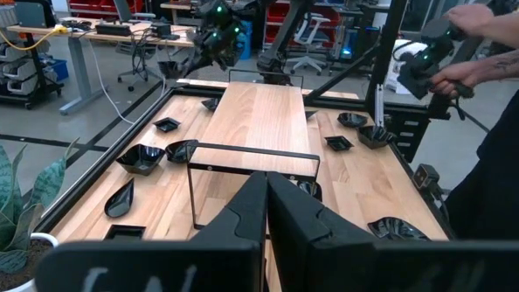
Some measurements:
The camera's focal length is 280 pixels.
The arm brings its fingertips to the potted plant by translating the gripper 0.293 m to the left, 0.185 m down and 0.172 m forward.
